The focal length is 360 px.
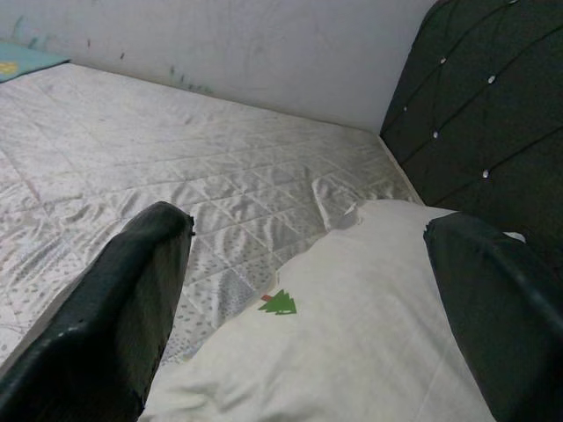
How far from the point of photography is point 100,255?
68 millimetres

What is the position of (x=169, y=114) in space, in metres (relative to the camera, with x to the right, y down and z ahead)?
(-0.335, -0.286, 1.068)

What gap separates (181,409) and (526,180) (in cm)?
66.1

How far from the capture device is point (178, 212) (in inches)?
3.50

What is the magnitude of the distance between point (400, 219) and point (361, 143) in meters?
0.736

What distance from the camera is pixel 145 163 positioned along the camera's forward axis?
801 mm

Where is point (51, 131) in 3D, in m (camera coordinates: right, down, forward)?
(-0.535, -0.184, 0.829)

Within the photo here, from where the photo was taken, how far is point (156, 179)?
76.0 cm

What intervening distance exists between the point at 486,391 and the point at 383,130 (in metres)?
1.332

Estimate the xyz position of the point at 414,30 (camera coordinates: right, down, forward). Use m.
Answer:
(0.447, -0.604, 1.191)

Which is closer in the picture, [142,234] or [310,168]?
[142,234]

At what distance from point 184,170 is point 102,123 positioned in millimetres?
297

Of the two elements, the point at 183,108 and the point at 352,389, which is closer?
the point at 352,389

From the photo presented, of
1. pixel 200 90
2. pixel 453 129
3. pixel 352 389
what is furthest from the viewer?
pixel 200 90

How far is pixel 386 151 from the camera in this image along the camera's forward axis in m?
1.225

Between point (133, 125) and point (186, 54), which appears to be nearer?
point (133, 125)

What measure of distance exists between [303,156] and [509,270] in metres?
0.988

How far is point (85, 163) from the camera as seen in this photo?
0.750 metres

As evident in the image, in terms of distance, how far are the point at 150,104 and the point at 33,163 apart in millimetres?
473

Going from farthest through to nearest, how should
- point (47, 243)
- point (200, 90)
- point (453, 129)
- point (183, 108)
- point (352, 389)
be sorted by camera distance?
1. point (200, 90)
2. point (183, 108)
3. point (453, 129)
4. point (47, 243)
5. point (352, 389)

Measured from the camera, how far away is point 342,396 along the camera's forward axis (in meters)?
0.295

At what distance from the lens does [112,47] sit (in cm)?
124.9

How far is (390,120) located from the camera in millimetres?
1279
